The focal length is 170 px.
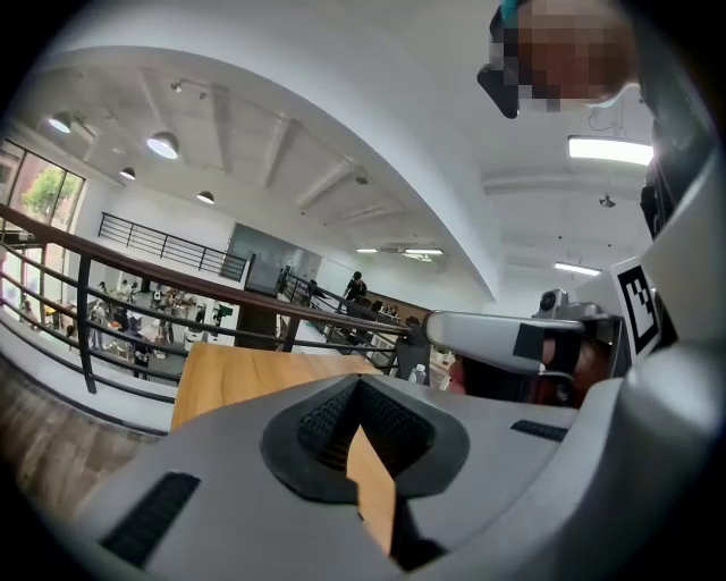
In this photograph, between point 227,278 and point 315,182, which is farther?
point 227,278

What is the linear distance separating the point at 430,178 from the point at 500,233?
2.71 m

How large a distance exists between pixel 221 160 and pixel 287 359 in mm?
5620

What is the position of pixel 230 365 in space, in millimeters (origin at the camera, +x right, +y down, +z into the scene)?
(-513, 299, 548)

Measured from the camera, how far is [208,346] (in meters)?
0.57

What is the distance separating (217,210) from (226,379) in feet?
20.69

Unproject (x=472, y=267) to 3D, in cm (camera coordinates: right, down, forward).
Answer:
(166.7, -34.7, 229.4)

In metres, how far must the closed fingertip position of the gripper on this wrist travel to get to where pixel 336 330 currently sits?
3.16

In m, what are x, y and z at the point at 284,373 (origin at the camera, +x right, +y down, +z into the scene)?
(-0.335, 0.365, 0.668)

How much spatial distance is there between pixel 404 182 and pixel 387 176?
5.45 inches

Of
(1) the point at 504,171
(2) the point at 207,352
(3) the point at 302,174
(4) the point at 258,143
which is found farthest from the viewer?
(3) the point at 302,174

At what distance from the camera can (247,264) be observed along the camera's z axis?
5047 mm

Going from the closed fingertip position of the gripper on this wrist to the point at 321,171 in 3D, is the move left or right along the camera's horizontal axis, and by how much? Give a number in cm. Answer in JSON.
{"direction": "left", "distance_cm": 89.1}

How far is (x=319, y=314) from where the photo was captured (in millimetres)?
1059

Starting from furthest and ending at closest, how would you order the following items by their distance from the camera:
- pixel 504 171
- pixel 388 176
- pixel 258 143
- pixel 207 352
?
pixel 258 143 → pixel 504 171 → pixel 388 176 → pixel 207 352

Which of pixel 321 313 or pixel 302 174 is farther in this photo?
pixel 302 174

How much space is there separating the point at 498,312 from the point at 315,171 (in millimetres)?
5464

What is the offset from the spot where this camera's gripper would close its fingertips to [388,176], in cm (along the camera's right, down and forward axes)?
(20.2, -92.9, 105.6)

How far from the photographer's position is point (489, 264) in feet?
8.62

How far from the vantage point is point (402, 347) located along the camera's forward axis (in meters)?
1.43

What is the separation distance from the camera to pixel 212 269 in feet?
14.91

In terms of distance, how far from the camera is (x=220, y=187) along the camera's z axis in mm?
3902

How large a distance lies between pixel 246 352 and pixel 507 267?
518.7 cm

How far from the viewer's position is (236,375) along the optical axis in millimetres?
522

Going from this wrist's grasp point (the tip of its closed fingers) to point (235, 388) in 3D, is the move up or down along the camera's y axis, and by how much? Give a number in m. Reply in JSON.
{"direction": "down", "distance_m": 0.282}

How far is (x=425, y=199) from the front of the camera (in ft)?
4.41

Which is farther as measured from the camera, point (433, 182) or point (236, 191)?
point (236, 191)
